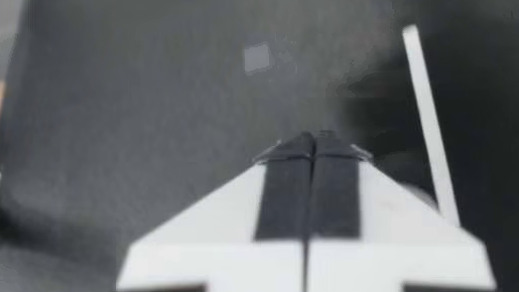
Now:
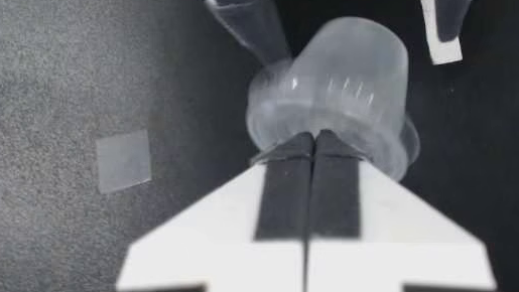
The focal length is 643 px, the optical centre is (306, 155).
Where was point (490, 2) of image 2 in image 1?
[473, 197]
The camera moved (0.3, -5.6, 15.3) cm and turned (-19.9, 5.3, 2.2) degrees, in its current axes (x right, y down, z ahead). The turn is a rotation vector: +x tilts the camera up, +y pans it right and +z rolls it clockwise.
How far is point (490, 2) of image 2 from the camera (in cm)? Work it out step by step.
Same point in image 1: (473, 197)
Lens distortion: small
Corrected for the turn = (473, 197) rotated by (19.9, -5.3, -2.2) degrees = (413, -36)
Shift in x = 413 - 490 = -77 px
Pixels from centre = 413 - 306 = 107 px
Depth = (focal length * move right - pixels from centre * move ahead) / shift = (643 * 0.3 - 107 * 15.3) / (-77) = (192.9 - 1637.1) / (-77) = -1444.2 / (-77) = 18.8 cm
